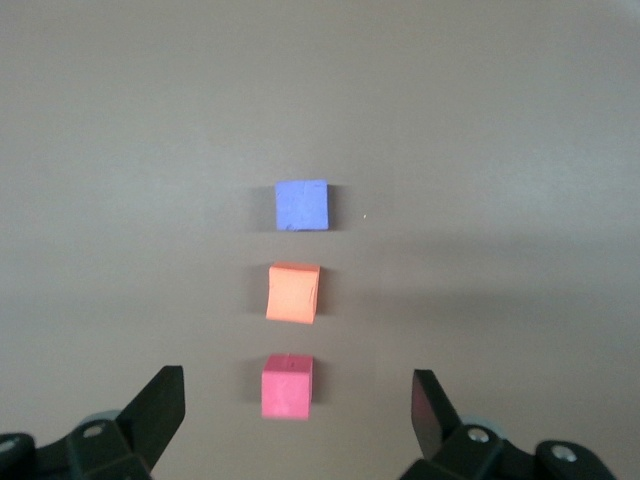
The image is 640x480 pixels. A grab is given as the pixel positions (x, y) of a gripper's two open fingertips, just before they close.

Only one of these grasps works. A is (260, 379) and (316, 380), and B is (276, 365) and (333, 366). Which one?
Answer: A

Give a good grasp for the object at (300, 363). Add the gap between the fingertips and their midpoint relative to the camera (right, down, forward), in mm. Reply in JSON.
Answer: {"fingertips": [[258, 383], [318, 384]], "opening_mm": 80, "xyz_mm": [-46, 186, 514]}

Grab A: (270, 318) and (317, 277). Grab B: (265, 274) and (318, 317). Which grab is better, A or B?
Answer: B

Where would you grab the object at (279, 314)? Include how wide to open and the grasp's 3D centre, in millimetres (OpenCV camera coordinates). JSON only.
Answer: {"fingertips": [[264, 288], [325, 293]], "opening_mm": 80, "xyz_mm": [-37, 62, 510]}

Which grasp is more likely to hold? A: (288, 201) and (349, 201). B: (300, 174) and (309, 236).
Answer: B

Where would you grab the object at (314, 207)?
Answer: [[272, 206], [335, 205]]

